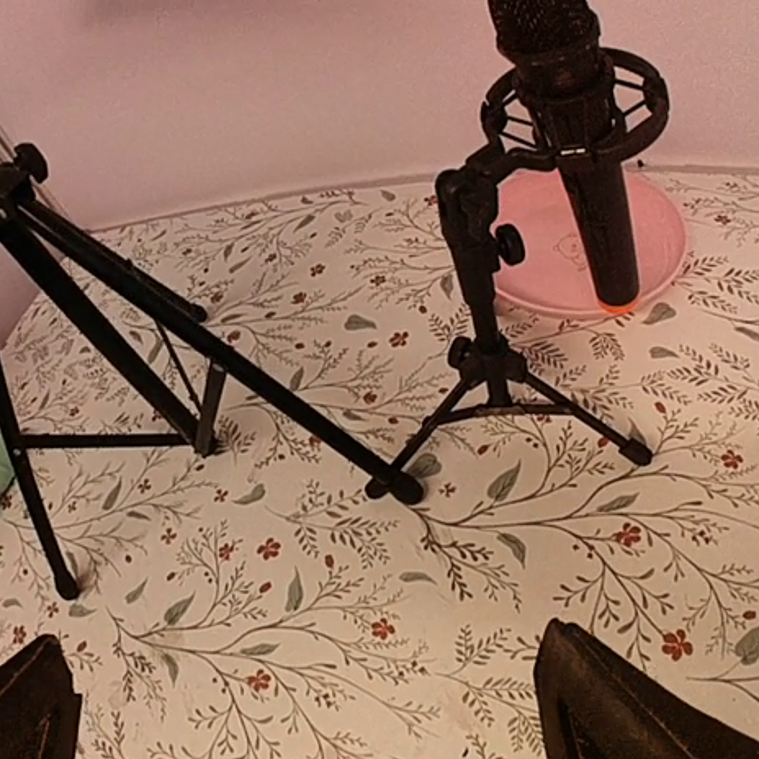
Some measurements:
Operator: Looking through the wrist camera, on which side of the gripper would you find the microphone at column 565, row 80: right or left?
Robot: Right
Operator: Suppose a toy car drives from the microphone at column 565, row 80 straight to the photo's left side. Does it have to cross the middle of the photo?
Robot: Yes
